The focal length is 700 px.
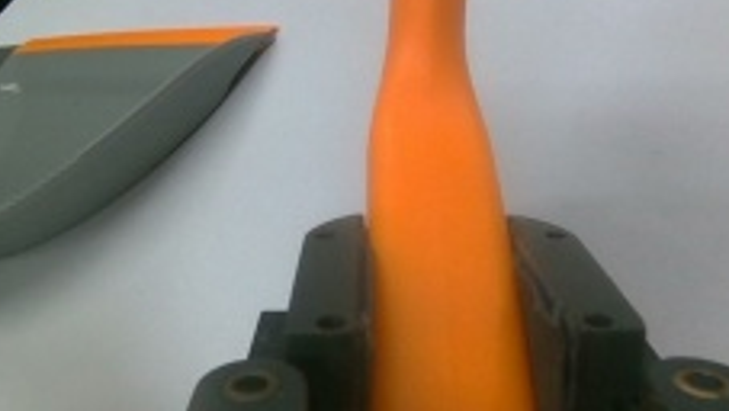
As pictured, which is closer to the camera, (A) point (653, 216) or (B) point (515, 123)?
(A) point (653, 216)

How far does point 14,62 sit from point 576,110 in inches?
11.54

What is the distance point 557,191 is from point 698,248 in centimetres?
3.8

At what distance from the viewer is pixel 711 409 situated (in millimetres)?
64

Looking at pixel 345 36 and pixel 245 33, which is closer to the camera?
pixel 345 36

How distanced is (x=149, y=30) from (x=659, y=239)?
256 millimetres

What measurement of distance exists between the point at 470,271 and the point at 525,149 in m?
0.11

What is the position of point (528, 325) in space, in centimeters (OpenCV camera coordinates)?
(2.1, 1.5, 8.7)

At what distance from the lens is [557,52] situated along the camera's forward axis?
211 millimetres

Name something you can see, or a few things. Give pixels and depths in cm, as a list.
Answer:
- handle [438,219]: 9.3 cm

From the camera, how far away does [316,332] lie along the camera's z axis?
0.07 m

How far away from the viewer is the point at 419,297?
0.09 m

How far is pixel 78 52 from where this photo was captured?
13.38 inches

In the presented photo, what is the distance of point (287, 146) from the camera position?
0.24m

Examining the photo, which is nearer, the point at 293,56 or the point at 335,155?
the point at 335,155

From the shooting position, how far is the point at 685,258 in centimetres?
15.3

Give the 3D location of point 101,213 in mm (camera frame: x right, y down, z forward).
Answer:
(-97, 3, 258)

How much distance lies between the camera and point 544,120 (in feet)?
0.64
